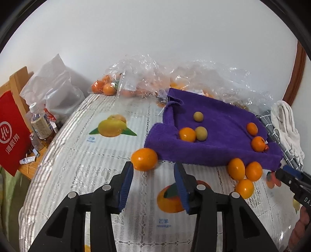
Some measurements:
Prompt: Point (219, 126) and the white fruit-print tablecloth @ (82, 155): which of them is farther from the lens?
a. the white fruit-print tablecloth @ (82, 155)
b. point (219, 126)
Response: b. point (219, 126)

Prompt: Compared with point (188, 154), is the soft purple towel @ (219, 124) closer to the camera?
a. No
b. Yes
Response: a. No

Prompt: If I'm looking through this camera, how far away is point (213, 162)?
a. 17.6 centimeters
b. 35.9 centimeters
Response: a. 17.6 centimeters

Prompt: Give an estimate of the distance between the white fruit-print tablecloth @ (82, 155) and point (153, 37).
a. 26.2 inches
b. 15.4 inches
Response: b. 15.4 inches

